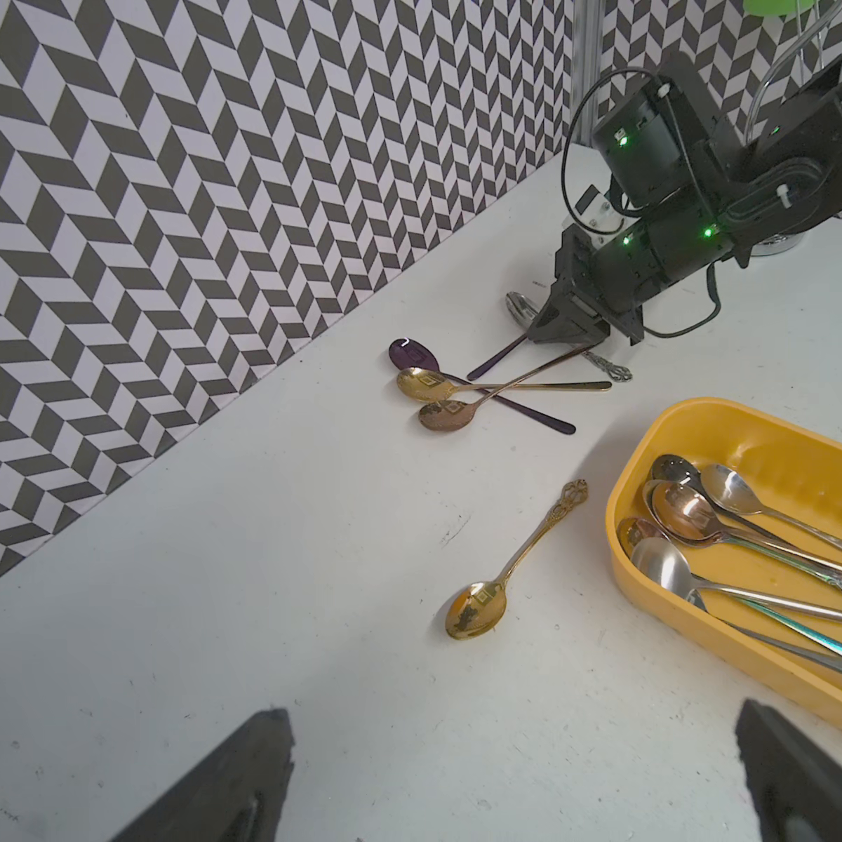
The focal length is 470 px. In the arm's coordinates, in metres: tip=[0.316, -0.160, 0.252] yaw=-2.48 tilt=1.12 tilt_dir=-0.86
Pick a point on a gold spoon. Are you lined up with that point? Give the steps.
Gold spoon: pixel (478, 606)
Going straight down, the gripper lands at: (519, 790)
Gap right in the picture ≈ -0.021 m
Gap up in the picture ≈ 0.101 m
Picture right, in the arm's axes = (cos(yaw), sin(yaw)) = (cos(-2.48), sin(-2.48)) = (-0.789, -0.614)
Picture up, in the arm's axes = (-sin(yaw), cos(yaw)) = (0.614, -0.789)
Move = gap right × picture right + gap up × picture up = -0.021 × (-0.789, -0.614) + 0.101 × (0.614, -0.789) = (0.079, -0.067) m
Target = tip + move = (0.316, -0.160) + (0.079, -0.067) = (0.395, -0.227) m
Length of the move = √(0.079² + (-0.067)²) = 0.104 m
Lined up (within 0.02 m)? 0.104 ≥ 0.02, so no
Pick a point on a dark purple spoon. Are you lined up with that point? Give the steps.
Dark purple spoon: pixel (408, 355)
Going straight down, the gripper lands at: (519, 790)
Gap right in the picture ≈ -0.094 m
Gap up in the picture ≈ 0.352 m
Picture right, in the arm's axes = (cos(yaw), sin(yaw)) = (cos(-2.48), sin(-2.48)) = (-0.789, -0.614)
Picture up, in the arm's axes = (-sin(yaw), cos(yaw)) = (0.614, -0.789)
Move = gap right × picture right + gap up × picture up = -0.094 × (-0.789, -0.614) + 0.352 × (0.614, -0.789) = (0.290, -0.220) m
Target = tip + move = (0.316, -0.160) + (0.290, -0.220) = (0.606, -0.380) m
Length of the move = √(0.290² + (-0.220)²) = 0.364 m
Lined up (within 0.02 m)? 0.364 ≥ 0.02, so no
